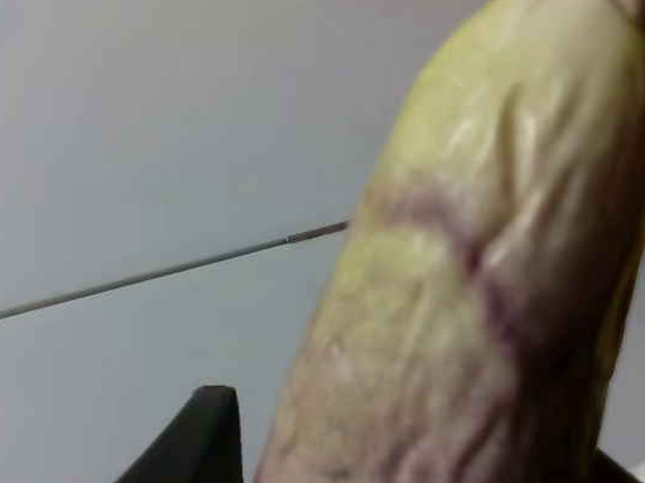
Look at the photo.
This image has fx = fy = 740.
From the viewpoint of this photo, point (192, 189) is 391 mm away.
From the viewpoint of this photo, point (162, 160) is 395 mm away.
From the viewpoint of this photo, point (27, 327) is 350 mm away.
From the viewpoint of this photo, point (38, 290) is 358 mm away.
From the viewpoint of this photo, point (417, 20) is 467 mm away.
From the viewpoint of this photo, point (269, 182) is 401 mm away.
